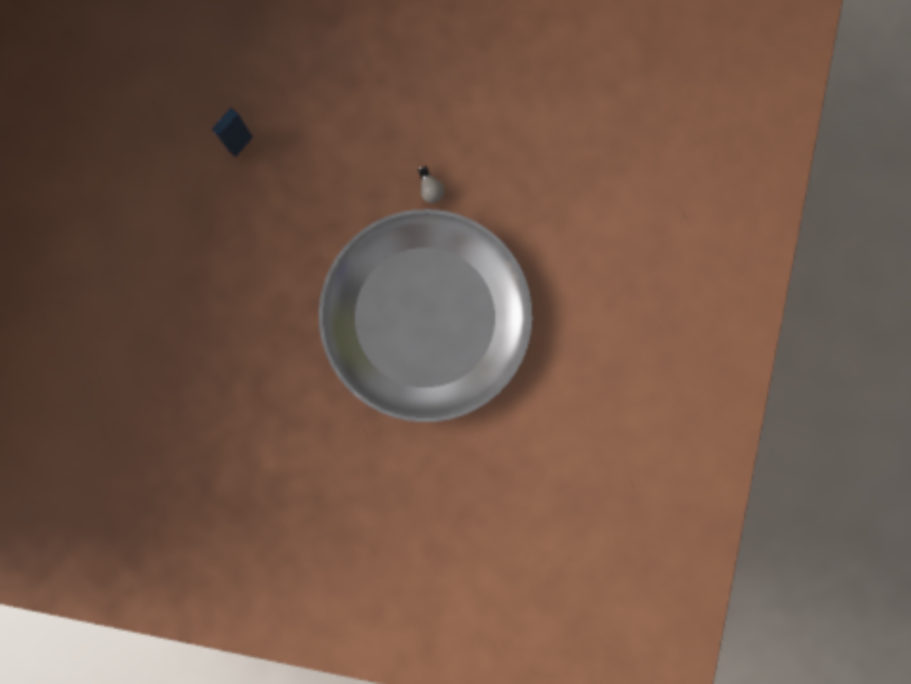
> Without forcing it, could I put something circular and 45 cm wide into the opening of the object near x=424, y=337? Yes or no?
no
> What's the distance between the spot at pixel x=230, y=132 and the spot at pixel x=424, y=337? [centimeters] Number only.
29
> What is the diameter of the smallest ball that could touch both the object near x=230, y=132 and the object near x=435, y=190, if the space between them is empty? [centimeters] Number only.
18
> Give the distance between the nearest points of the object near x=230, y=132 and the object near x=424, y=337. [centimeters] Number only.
16
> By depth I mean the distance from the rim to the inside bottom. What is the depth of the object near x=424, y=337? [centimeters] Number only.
2
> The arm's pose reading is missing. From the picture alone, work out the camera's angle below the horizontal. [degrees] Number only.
85
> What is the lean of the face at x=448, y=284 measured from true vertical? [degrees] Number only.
90
